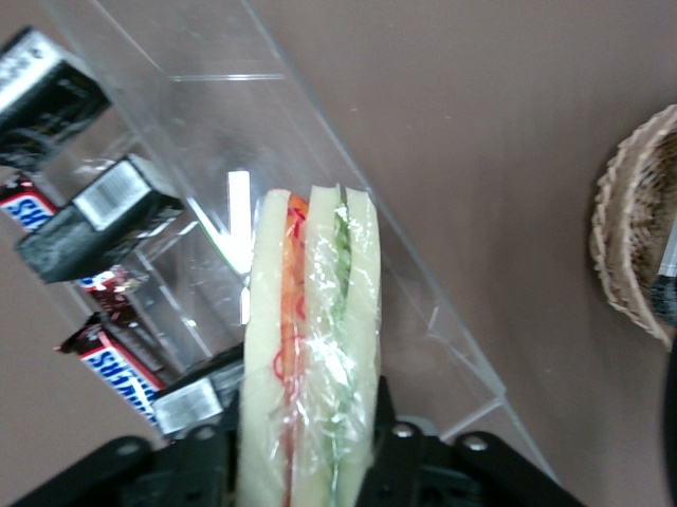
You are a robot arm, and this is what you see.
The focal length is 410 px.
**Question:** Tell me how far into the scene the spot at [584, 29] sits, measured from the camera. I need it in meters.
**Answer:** It's about 0.331 meters away.

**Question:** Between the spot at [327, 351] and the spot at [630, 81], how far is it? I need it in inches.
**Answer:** 14.5 inches

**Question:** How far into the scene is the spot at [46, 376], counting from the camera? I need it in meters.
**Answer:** Close to 0.347 meters.

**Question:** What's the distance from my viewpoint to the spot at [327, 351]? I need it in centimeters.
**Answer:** Depth: 12.1 centimeters.

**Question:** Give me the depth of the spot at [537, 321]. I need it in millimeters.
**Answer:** 352 millimeters, roughly.

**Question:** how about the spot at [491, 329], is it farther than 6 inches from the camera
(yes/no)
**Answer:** Yes.

